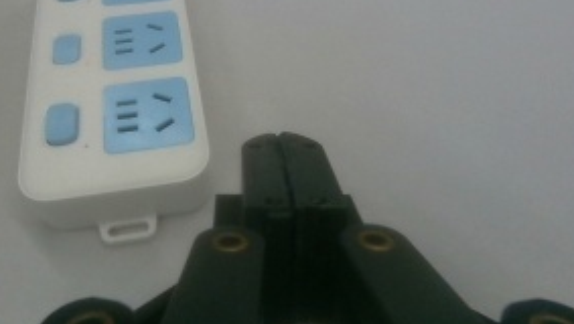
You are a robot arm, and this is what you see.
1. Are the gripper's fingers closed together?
Yes, the two fingers are pressed together.
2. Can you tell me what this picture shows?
A white power strip with light blue sockets and switches lies on a pale surface, with a dark gripper reaching in from the bottom of the view.
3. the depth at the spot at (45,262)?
The depth is 6.4 inches.
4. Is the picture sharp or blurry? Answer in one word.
Blurry
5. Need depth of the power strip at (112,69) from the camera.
7.0 inches from the camera.
